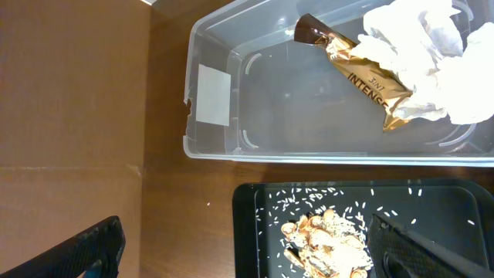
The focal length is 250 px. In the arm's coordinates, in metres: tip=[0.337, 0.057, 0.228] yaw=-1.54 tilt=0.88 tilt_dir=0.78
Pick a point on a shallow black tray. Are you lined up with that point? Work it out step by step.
Shallow black tray: pixel (455, 201)
Going straight down, the gripper lands at: (381, 195)
Gap right in the picture: about 0.063 m
Gap up in the picture: about -0.003 m
Picture right, in the arm's axes = (cos(yaw), sin(yaw)) = (cos(-1.54), sin(-1.54)) = (0.031, -1.000)
Picture up, in the arm's axes = (-sin(yaw), cos(yaw)) = (1.000, 0.031)
Move = gap right * picture right + gap up * picture up = 0.063 * (0.031, -1.000) + (-0.003) * (1.000, 0.031) = (-0.001, -0.063) m
Goal = tip + move = (0.337, 0.057) + (-0.001, -0.063) = (0.336, -0.006) m
Length of the move = sqrt((-0.001)^2 + (-0.063)^2) = 0.063 m
Lined up (within 0.02 m)? 0.063 >= 0.02, so no
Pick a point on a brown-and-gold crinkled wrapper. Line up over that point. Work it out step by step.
Brown-and-gold crinkled wrapper: pixel (371, 78)
Going straight down, the gripper lands at: (381, 195)
Gap right in the picture: about 0.006 m (measured parallel to the ground, though from here the point appears left of the landing spot)
Gap up in the picture: about 0.121 m
Picture right, in the arm's axes = (cos(yaw), sin(yaw)) = (cos(-1.54), sin(-1.54)) = (0.031, -1.000)
Picture up, in the arm's axes = (-sin(yaw), cos(yaw)) = (1.000, 0.031)
Move = gap right * picture right + gap up * picture up = 0.006 * (0.031, -1.000) + 0.121 * (1.000, 0.031) = (0.121, -0.002) m
Goal = tip + move = (0.337, 0.057) + (0.121, -0.002) = (0.458, 0.055) m
Length of the move = sqrt(0.121^2 + (-0.002)^2) = 0.121 m
Lined up already (within 0.02 m)? 0.121 >= 0.02, so no
